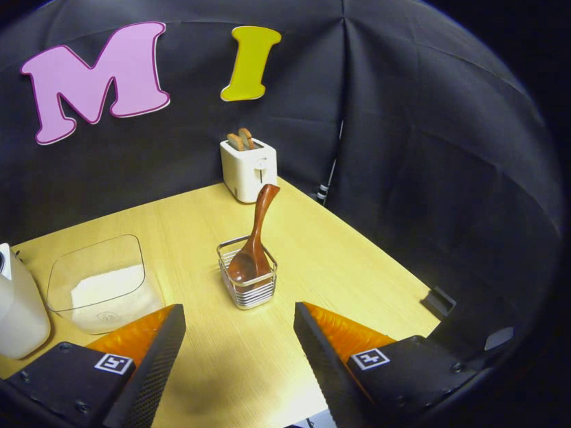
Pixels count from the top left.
1. I'd like the distance from the camera to the wooden spoon at (255, 245). A rough figure will do.
34 centimeters
2. Could you tell me how far apart the white toaster at (248, 166) and the wooden spoon at (255, 245) really are? A rough figure will do.
30 centimeters
3. Depth of the wooden table at (339, 251) from the viewer? A rough figure will do.
50 centimeters
4. what is distance between point (106, 359) and the wooden table at (339, 251)
A rough figure will do.
49 centimeters
5. Which is closer to the camera if you compare point (106, 359) and the white toaster at (248, 166)?
Point (106, 359)
6. Depth to point (247, 338), please. A rough figure will do.
30 centimeters
7. Figure out whether point (202, 121) or point (373, 110) is nearer the camera.
Point (202, 121)
8. Do you think point (402, 255) or point (213, 124) is closer to the camera?
Point (213, 124)
